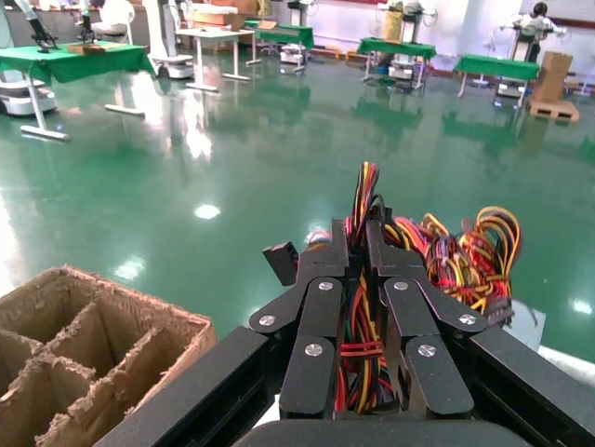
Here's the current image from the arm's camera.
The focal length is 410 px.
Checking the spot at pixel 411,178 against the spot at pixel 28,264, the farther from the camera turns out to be the spot at pixel 411,178.
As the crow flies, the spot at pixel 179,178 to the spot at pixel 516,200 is 9.0 feet.
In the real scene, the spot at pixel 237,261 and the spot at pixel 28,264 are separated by 3.5 feet, point to point.
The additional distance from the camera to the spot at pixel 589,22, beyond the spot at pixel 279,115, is 5.8 feet.
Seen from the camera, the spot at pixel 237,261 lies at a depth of 7.5 feet.
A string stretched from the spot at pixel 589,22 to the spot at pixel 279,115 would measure 19.5 feet.
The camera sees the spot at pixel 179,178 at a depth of 10.6 feet.
